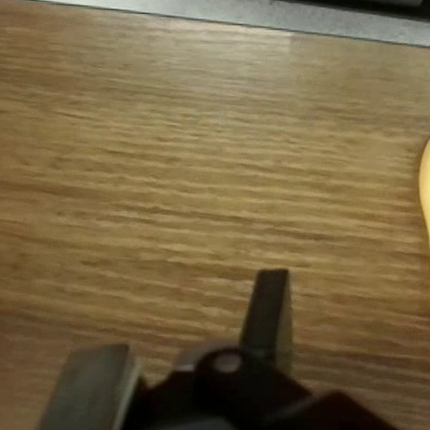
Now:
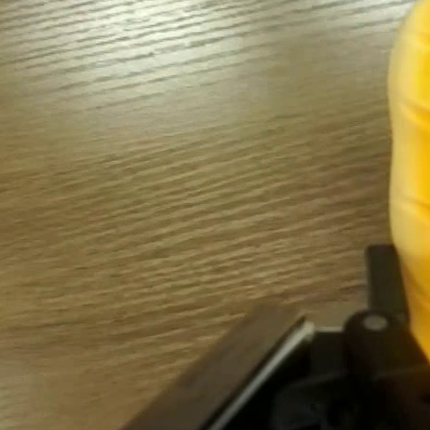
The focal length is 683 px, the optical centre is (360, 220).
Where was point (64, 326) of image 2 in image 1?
out of view
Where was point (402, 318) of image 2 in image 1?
on the gripper
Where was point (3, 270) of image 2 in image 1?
out of view
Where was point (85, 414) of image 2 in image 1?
out of view
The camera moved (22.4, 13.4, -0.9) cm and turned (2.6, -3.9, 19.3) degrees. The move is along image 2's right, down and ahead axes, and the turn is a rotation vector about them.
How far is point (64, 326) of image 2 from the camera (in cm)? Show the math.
Same point in image 1: out of view, so can't triangulate
Estimated depth ≈ 25.0 cm
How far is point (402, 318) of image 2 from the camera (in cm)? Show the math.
Same point in image 1: it moves with the camera, so can't triangulate
Estimated depth ≈ 13.0 cm
